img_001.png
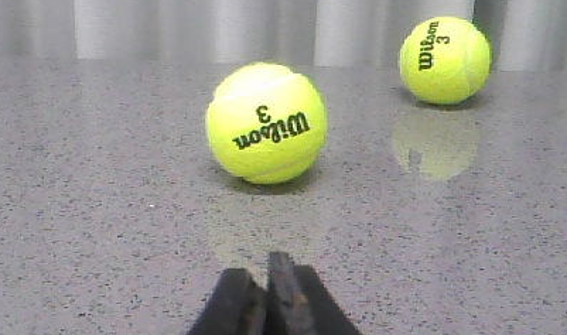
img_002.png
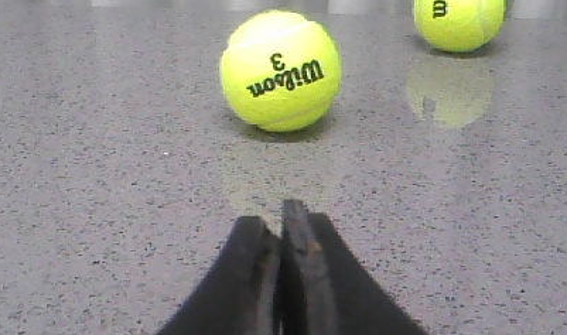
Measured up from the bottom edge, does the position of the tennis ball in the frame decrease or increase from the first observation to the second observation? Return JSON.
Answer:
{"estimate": "increase"}
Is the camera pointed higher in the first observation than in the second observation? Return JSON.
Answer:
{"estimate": "yes"}
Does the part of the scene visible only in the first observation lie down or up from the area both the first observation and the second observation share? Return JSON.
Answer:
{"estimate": "up"}
